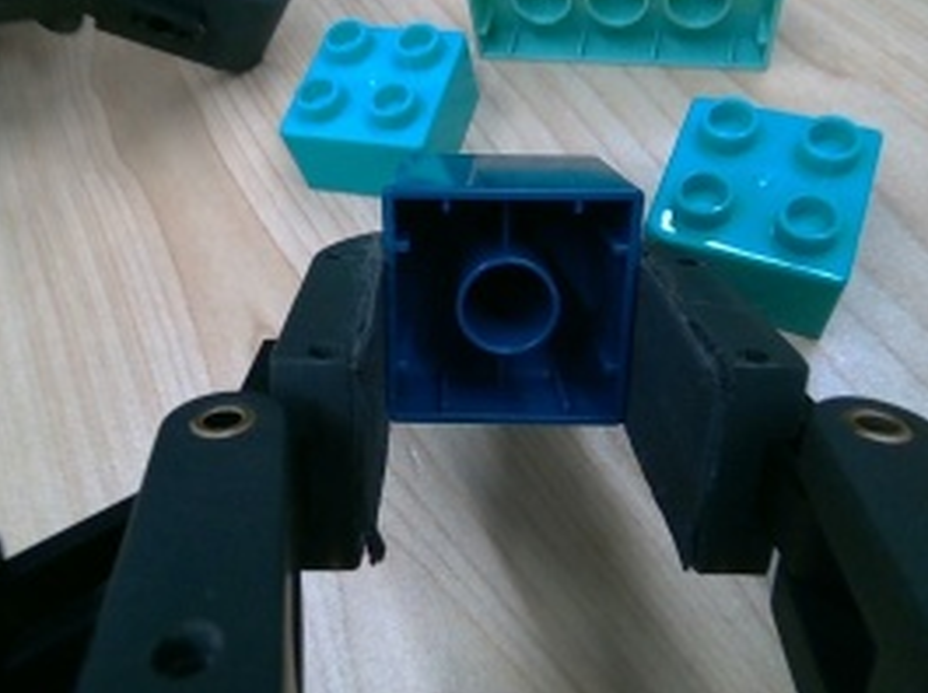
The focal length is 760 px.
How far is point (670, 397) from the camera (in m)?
0.084
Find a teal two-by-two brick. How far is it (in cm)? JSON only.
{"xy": [379, 110], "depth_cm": 15.0}
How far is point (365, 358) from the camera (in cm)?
8.0
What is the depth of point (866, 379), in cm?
12.3
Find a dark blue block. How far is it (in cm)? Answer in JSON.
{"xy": [555, 232], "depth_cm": 11.0}
